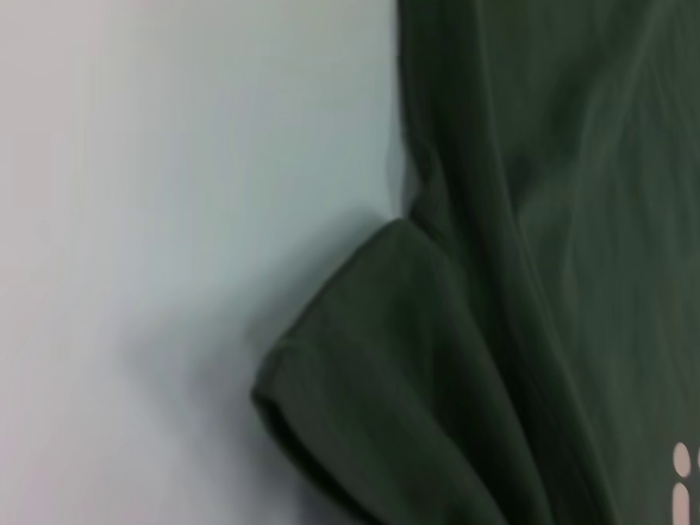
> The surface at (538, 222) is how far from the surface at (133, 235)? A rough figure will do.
approximately 15 cm
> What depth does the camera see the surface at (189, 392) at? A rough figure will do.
approximately 16 cm
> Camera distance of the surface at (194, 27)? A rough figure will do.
approximately 18 cm
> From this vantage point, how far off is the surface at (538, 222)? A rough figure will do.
approximately 26 cm
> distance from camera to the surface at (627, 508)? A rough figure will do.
approximately 26 cm
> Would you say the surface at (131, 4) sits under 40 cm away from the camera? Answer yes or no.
yes
